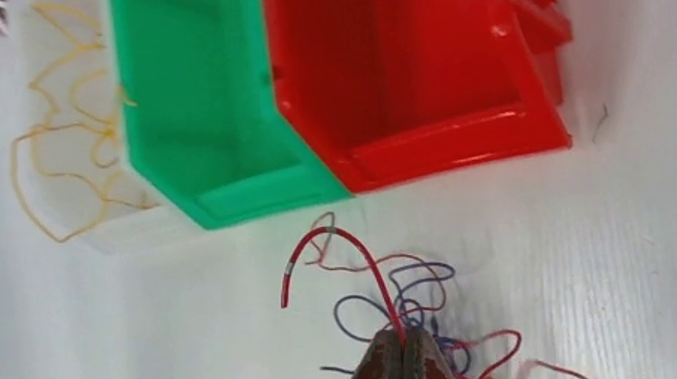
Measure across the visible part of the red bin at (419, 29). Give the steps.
Physical span ~ 13.2 cm
Edge pixels: (271, 55), (565, 19)
Span in pixels = sqrt((565 - 271)**2 + (55 - 19)**2) = 296 px
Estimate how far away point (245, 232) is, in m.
0.434
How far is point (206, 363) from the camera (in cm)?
46.7
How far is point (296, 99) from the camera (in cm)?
29.9
